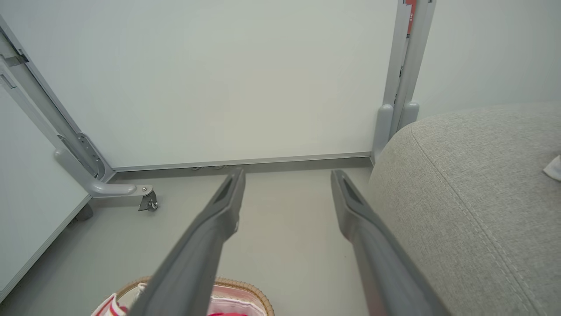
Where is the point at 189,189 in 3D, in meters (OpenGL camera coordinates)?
(-0.315, -0.113, -0.752)

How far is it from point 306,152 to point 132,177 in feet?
2.286

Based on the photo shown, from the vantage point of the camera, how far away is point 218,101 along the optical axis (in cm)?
60.0

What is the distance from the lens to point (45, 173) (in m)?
0.554

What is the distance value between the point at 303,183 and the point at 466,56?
1.745 feet

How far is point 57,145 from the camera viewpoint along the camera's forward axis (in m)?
0.588

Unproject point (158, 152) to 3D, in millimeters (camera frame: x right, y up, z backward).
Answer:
(-410, 18, -725)

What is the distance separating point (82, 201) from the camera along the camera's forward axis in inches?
25.68

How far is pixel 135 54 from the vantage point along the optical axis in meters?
0.533

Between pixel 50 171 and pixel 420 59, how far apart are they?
1.010 meters

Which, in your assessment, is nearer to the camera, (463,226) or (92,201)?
(463,226)

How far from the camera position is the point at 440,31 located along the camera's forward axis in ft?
1.534

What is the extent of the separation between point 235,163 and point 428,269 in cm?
60.5

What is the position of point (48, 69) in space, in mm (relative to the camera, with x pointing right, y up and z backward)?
(-644, 246, -564)

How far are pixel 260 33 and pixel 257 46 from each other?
0.028 metres

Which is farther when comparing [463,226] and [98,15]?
[98,15]

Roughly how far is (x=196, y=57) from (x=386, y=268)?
0.596 metres

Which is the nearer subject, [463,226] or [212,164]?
[463,226]

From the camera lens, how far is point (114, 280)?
533 mm

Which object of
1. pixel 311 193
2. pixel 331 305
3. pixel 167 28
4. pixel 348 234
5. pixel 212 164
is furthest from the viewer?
pixel 212 164

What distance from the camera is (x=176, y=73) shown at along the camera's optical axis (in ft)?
1.832

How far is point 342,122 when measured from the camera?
2.030ft

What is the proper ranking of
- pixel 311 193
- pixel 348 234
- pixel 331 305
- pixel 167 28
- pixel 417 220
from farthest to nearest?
pixel 311 193 → pixel 167 28 → pixel 331 305 → pixel 417 220 → pixel 348 234
